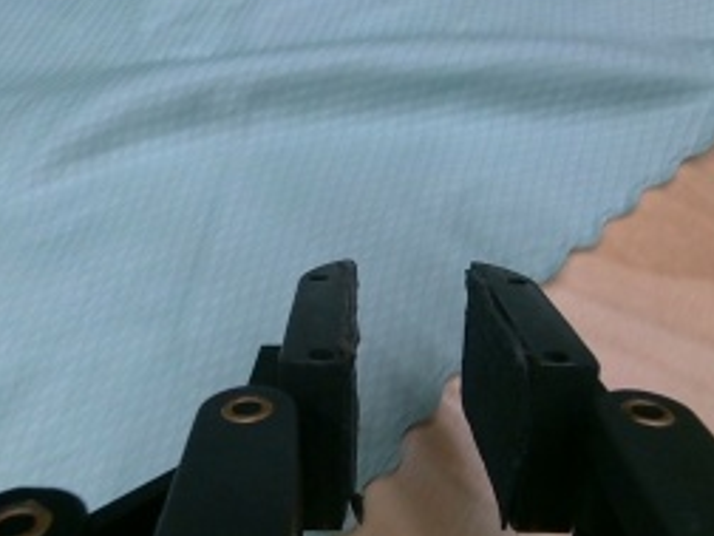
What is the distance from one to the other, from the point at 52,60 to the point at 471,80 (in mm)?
113

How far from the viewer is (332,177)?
14.7 cm

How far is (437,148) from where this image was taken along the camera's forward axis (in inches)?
6.02

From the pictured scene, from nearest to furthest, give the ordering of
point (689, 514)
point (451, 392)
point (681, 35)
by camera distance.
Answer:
point (689, 514) → point (451, 392) → point (681, 35)

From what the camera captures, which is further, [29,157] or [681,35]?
[681,35]

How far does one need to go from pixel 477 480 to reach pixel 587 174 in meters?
0.079

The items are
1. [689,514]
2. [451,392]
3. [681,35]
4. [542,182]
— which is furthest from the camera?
[681,35]

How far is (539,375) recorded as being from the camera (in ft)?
0.236

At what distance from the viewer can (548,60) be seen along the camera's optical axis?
0.168 m

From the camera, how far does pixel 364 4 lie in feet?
0.589

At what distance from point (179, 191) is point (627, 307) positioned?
4.09 inches

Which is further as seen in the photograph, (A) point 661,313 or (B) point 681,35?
(B) point 681,35

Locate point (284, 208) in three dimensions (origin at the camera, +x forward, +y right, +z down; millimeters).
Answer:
(142, -16, -14)

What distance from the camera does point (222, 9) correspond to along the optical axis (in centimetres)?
17.8

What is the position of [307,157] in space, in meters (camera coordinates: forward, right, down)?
(0.150, -0.012, -0.026)

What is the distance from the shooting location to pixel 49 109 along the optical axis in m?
0.160

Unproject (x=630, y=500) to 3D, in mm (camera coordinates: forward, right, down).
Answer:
(60, 27, 23)

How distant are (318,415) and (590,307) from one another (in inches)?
3.16

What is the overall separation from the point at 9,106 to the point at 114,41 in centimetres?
3.3

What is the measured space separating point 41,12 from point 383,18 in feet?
0.321

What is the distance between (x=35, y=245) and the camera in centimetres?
13.9

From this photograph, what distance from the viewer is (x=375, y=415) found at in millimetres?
120
